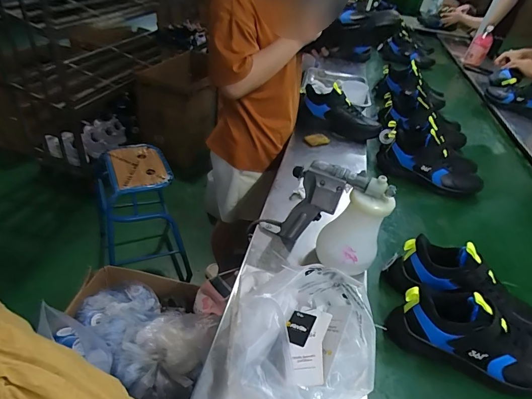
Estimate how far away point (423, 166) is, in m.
0.889
